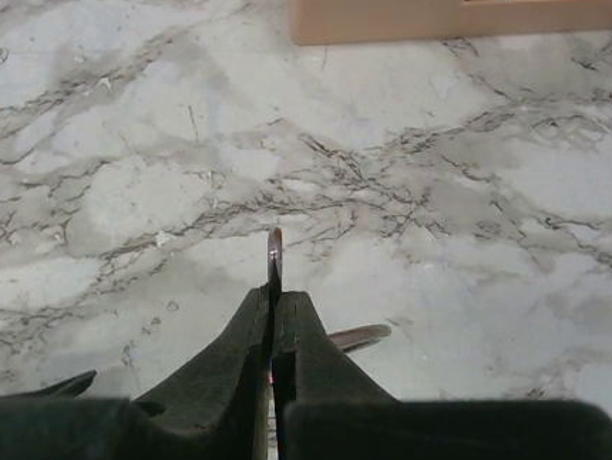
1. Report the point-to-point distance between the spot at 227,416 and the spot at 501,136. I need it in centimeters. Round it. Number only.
29
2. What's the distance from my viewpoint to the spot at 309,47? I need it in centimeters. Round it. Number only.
31
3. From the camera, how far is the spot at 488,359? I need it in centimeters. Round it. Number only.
31
